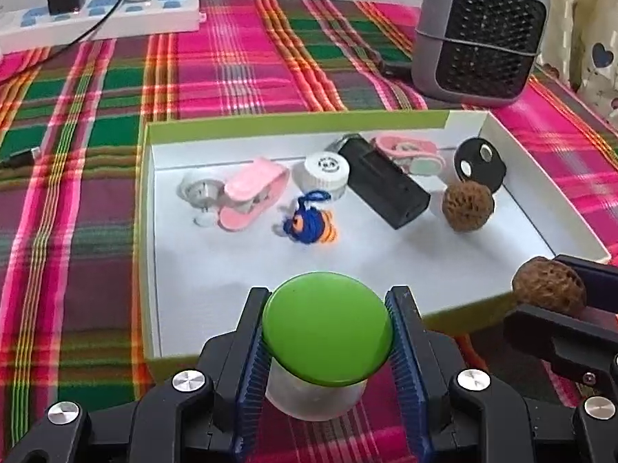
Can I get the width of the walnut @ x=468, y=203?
around 0.032 m
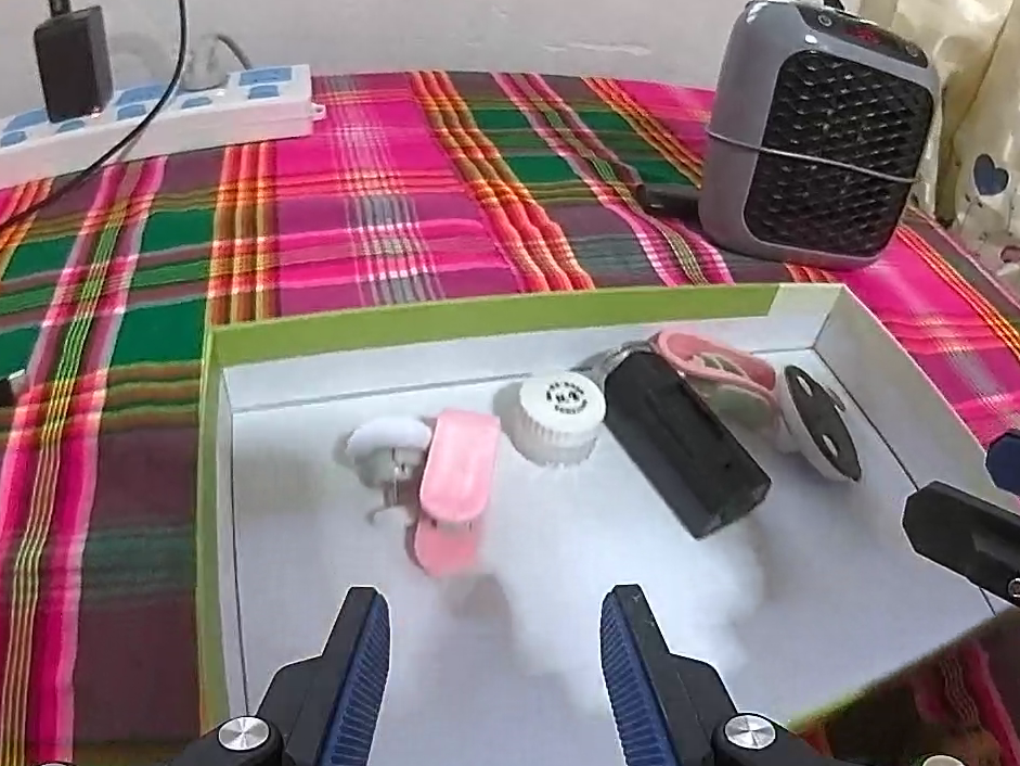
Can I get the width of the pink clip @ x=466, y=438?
around 0.017 m
